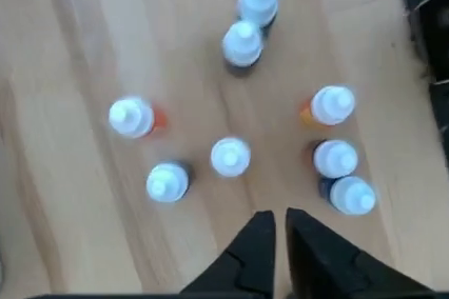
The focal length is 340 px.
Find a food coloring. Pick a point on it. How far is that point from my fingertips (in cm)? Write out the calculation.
Where the fingertips would meet: at (276, 218), depth ≈ 11.0 cm
Food coloring: at (229, 155), depth ≈ 14.2 cm
Ahead = object depth - fingertip depth = 14.2 - 11.0 = 3.2 cm
Right of the fingertips ≈ -1.7 cm
Down from the fingertips ≈ -2.0 cm
Total distance = √(ahead² + right² + down²) = √(3.2² + (-1.7)² + (-2.0)²) = 4.1 cm
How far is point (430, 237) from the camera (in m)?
0.197
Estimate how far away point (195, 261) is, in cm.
19.1
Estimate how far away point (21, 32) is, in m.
0.180
